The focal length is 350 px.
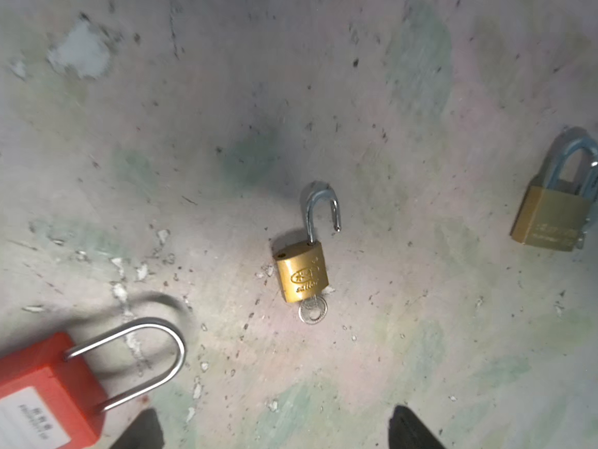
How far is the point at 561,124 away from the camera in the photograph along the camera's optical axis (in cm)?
17.8

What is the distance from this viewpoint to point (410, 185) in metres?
0.161

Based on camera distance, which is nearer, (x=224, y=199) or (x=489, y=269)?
(x=224, y=199)

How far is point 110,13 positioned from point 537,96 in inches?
7.10

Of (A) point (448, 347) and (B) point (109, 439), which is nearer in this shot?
(B) point (109, 439)

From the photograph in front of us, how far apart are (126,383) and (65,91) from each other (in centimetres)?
11.2

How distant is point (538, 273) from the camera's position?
0.671ft

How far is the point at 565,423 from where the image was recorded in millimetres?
257

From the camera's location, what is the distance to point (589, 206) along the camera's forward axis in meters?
0.189

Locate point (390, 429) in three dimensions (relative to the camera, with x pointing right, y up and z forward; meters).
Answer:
(0.023, -0.050, 0.093)

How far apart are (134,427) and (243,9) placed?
12.3cm

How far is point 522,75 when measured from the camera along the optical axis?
16.3 centimetres

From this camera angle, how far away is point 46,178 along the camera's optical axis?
0.375 ft

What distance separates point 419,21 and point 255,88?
7.1 centimetres

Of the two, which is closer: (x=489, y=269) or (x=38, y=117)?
(x=38, y=117)

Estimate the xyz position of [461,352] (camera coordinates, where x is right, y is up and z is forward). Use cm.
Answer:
(9.0, -6.7, 20.4)

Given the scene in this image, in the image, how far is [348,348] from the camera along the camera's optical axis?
17.8cm
